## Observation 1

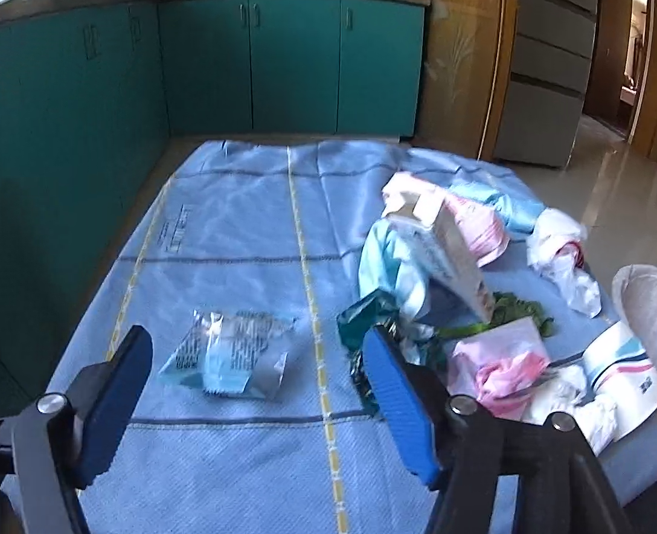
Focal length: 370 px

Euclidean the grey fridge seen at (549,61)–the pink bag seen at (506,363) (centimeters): 201
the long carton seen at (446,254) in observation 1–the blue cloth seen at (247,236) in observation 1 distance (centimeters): 21
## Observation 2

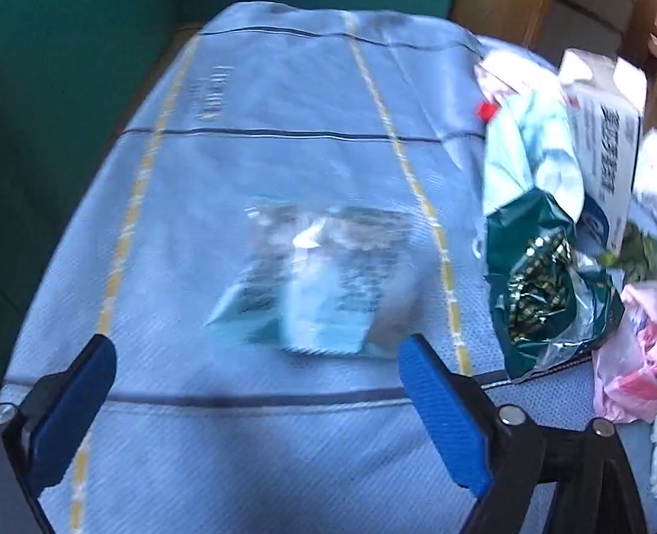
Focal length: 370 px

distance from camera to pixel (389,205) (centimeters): 19
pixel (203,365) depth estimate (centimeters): 13
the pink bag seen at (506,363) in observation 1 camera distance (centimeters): 19
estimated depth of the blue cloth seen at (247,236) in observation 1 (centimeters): 37
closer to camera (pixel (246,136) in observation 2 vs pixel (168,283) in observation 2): pixel (168,283) in observation 2
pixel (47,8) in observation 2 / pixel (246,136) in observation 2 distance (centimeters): 67
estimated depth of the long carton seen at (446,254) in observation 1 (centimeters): 22
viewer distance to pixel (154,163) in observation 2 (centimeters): 18
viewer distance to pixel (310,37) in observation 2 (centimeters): 30
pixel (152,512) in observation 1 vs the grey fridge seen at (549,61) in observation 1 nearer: pixel (152,512) in observation 1
